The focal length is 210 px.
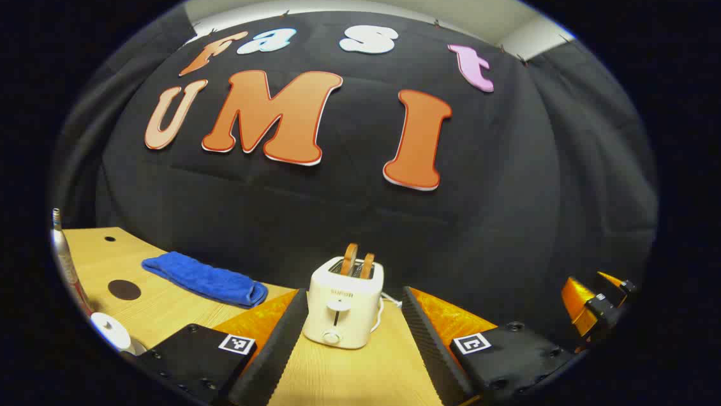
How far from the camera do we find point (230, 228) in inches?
17.35

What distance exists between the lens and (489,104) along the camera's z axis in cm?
46.9

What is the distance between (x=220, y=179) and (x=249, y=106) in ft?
0.798

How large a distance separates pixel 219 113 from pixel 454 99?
27.25 inches

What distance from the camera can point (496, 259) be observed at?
432mm

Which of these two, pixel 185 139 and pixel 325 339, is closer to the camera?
pixel 325 339

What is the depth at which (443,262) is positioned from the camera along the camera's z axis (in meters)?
0.491

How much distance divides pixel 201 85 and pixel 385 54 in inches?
25.66

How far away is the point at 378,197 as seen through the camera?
477 mm

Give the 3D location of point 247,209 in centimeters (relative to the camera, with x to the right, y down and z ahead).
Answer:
(-27.6, 1.7, 44.4)

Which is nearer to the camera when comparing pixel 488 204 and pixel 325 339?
pixel 325 339

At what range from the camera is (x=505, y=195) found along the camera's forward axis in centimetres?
45.7

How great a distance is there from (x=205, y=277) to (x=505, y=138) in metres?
0.918

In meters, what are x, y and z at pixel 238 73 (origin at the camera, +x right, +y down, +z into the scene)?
(-0.395, -0.490, 0.454)

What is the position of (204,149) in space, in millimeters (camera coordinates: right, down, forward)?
(-447, -176, 444)

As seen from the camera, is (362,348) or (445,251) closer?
(362,348)

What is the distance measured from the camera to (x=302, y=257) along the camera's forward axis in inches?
18.19

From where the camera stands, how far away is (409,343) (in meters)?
0.366

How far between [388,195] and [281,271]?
0.344 meters

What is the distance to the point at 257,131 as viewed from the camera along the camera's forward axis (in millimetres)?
451

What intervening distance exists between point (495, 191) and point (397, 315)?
1.584 ft
